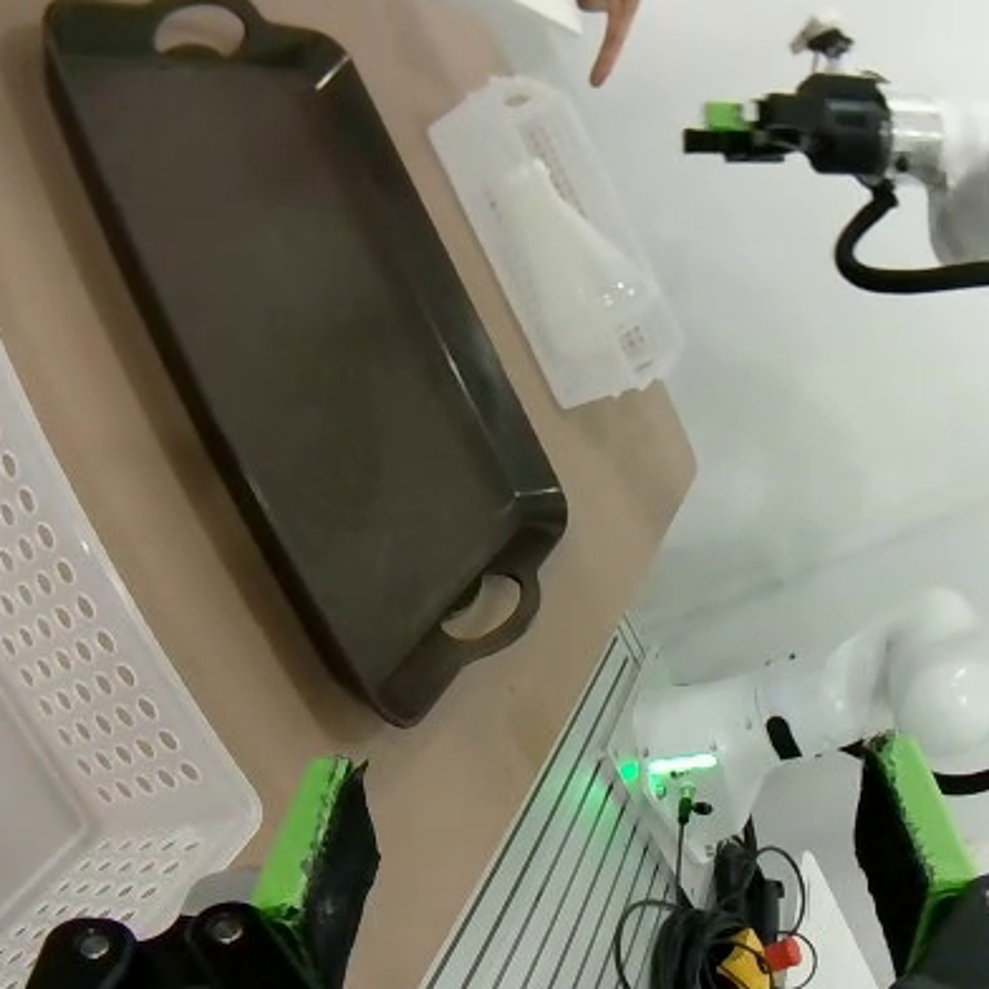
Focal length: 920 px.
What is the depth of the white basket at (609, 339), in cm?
76.1
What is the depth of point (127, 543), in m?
0.339
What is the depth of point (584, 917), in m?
0.810
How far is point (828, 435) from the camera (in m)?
1.661
